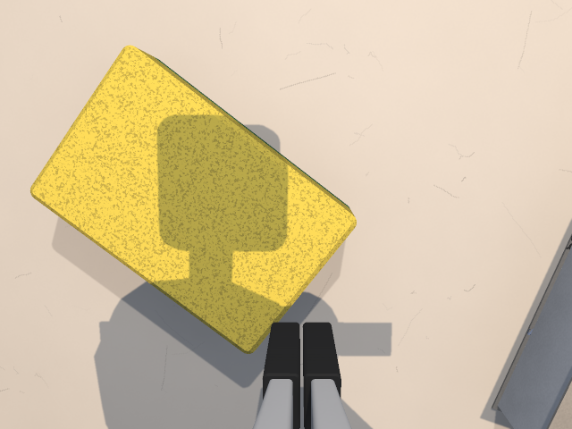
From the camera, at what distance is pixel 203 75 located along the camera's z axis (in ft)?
0.604

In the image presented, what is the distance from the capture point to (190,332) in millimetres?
201

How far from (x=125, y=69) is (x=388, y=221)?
112mm

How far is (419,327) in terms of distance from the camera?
19.6 cm

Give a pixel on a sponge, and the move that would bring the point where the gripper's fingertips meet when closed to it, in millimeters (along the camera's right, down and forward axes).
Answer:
(192, 200), offset (-37, -47, 10)

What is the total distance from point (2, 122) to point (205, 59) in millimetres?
86

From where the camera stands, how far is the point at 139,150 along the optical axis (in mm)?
162

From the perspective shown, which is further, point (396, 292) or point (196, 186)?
point (396, 292)

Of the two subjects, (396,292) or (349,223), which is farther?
(396,292)

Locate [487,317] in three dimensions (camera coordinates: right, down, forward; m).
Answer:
(0.082, 0.042, 0.194)

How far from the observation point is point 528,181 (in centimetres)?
18.5

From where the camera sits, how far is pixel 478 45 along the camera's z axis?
17.8 cm

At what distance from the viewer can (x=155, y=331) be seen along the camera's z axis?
202 mm

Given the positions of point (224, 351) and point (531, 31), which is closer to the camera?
point (531, 31)

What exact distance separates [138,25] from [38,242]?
98mm

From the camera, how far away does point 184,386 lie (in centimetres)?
20.5

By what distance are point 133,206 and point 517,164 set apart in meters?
0.145

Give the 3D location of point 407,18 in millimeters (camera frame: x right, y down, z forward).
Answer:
(45, -73, 177)
